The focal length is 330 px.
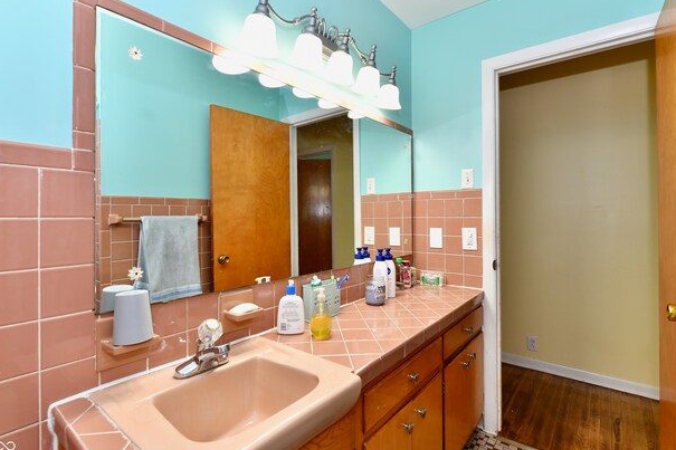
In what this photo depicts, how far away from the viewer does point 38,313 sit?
2.35 feet

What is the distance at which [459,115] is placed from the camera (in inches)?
74.4

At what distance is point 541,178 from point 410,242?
1.29m

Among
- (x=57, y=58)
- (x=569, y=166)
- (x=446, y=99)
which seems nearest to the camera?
(x=57, y=58)

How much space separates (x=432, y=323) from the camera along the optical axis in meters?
1.24

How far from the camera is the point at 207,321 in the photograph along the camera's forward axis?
35.8 inches

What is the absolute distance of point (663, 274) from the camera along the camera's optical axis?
126 centimetres

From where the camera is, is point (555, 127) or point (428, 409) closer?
point (428, 409)

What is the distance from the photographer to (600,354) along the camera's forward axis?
7.51 feet

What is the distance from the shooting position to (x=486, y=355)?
6.01 feet

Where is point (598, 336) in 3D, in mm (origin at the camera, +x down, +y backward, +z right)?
(791, -2300, 1846)

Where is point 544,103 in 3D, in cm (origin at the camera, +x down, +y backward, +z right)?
(-93, -248, 158)

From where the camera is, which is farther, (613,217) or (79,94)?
(613,217)

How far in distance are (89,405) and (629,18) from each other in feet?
7.83

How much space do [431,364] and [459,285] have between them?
0.76 meters

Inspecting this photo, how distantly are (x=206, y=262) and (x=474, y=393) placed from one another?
1497 mm

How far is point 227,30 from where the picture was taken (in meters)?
1.09

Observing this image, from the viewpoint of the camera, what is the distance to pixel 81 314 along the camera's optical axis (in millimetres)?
774

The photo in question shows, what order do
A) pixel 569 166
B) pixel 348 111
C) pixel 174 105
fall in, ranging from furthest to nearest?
pixel 569 166
pixel 348 111
pixel 174 105

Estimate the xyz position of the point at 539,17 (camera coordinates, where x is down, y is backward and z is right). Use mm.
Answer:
(-1072, -1672, 1039)

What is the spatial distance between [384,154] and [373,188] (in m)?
0.22

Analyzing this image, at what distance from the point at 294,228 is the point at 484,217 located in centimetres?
110

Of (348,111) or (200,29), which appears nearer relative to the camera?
(200,29)
